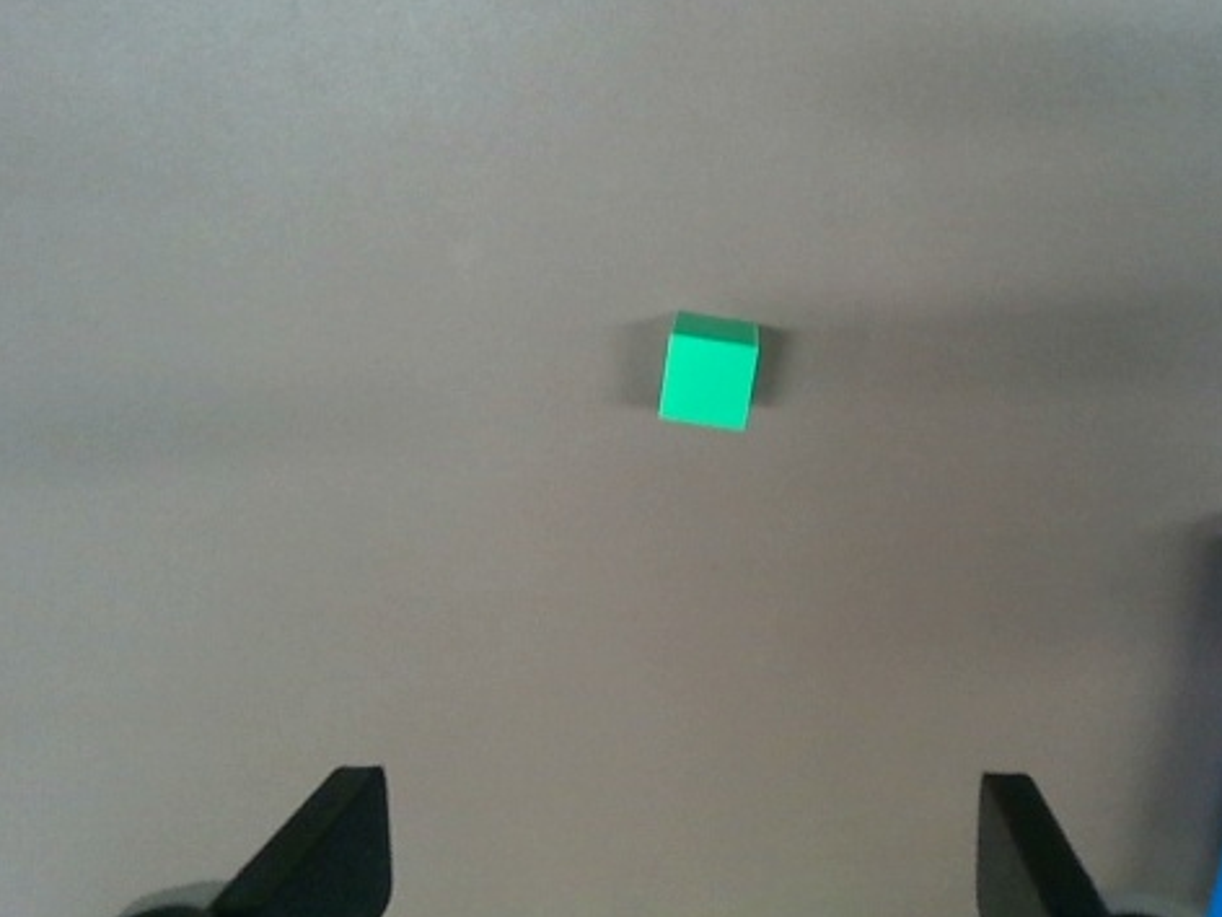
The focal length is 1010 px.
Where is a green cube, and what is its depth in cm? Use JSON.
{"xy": [708, 353], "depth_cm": 38.7}
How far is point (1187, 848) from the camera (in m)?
0.519
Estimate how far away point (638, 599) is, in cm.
46.1
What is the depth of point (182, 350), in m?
0.413
